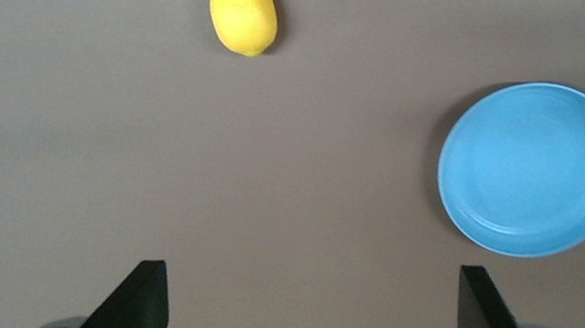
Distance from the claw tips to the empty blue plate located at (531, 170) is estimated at 44.2 centimeters.
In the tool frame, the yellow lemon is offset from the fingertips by 8.7 centimeters to the left, 12.0 centimeters up and 31.7 centimeters forward.
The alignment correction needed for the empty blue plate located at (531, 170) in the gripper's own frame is 21.7 centimeters to the right and 4.7 centimeters down.
